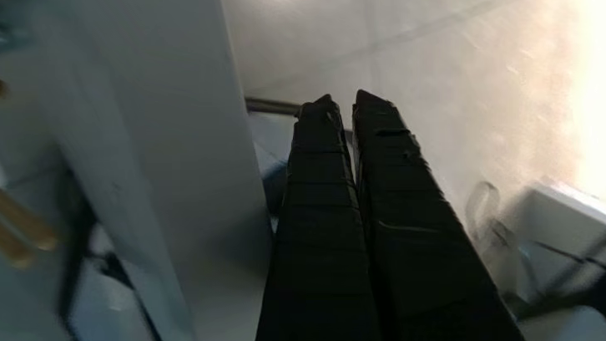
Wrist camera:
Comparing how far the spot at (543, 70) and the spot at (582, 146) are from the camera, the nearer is the spot at (543, 70).
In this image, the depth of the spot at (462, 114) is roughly 4.3 ft.
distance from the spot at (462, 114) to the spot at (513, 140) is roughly 0.9 ft
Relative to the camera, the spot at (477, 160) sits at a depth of 4.7 ft.
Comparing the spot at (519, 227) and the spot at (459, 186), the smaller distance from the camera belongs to the spot at (459, 186).
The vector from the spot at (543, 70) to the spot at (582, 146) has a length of 1.4 ft.
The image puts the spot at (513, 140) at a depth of 4.9 ft.
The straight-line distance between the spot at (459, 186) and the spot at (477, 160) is 0.3 ft.
